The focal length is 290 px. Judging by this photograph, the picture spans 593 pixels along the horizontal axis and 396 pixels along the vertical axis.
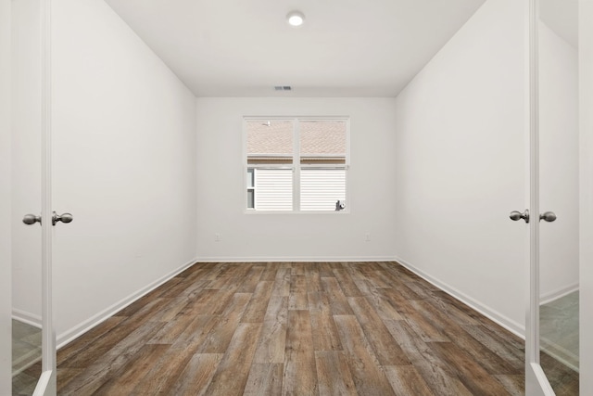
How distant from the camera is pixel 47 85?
1.40 meters

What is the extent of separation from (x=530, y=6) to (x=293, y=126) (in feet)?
12.7

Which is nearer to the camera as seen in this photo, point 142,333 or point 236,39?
point 142,333

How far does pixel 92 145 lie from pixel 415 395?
283cm

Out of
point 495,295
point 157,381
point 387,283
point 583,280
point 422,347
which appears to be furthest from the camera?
point 387,283

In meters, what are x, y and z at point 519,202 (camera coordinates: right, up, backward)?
(1.68, -0.03, -2.17)

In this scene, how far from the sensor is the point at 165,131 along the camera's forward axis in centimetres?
375

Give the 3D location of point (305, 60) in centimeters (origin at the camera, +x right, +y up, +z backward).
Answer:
(11, 174, -367)

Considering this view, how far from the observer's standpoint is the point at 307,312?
8.57 ft

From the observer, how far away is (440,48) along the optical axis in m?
3.38

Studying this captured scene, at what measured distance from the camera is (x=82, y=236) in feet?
7.31

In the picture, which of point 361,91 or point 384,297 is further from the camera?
point 361,91

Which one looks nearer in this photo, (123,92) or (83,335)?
(83,335)

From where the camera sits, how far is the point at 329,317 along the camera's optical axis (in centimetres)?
248

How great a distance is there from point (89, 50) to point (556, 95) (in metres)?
3.10

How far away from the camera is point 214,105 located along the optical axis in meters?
4.93

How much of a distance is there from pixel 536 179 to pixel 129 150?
323cm

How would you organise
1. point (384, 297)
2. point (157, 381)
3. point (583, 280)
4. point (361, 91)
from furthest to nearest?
1. point (361, 91)
2. point (384, 297)
3. point (157, 381)
4. point (583, 280)

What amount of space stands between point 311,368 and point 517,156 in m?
2.12

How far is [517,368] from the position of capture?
1700mm

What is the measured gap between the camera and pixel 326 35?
312 centimetres

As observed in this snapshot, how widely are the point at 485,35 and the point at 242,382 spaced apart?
130 inches

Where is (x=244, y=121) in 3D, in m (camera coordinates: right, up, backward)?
(-0.91, 1.33, -4.98)
